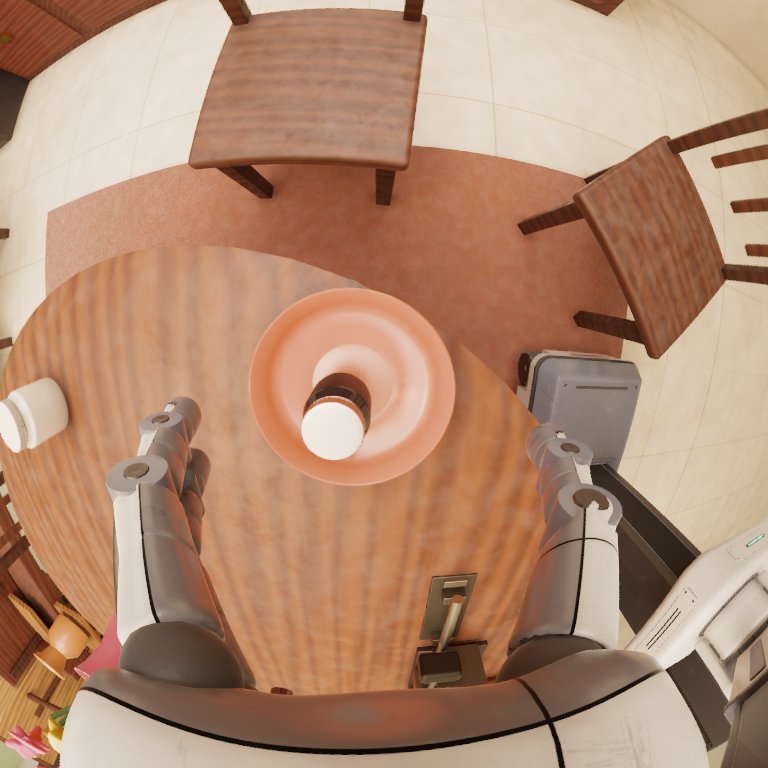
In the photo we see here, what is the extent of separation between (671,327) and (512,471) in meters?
0.748

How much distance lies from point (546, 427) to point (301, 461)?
0.998ft

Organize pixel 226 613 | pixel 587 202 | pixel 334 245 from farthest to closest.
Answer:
1. pixel 334 245
2. pixel 587 202
3. pixel 226 613

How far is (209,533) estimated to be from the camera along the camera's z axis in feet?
1.497

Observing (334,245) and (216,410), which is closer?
(216,410)

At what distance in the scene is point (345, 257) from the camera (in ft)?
3.530

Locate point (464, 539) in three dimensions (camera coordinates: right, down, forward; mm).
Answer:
(124, 240, 464)

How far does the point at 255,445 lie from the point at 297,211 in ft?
3.032

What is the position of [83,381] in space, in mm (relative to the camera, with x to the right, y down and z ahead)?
(-480, -4, 378)

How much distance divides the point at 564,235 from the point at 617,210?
483 millimetres

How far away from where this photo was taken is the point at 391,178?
2.422ft

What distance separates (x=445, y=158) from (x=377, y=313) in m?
0.983

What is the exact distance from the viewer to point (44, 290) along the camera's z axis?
1033 millimetres

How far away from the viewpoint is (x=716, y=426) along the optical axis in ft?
4.428

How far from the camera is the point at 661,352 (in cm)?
71.1

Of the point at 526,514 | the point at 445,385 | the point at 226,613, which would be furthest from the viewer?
the point at 226,613

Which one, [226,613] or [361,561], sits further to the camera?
[226,613]

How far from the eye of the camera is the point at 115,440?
407 mm

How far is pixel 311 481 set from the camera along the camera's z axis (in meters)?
0.427

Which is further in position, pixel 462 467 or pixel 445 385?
pixel 462 467

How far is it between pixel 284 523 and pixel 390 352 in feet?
0.976

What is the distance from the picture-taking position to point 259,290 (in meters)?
0.355

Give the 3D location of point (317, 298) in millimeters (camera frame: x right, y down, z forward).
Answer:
(-65, -84, 315)
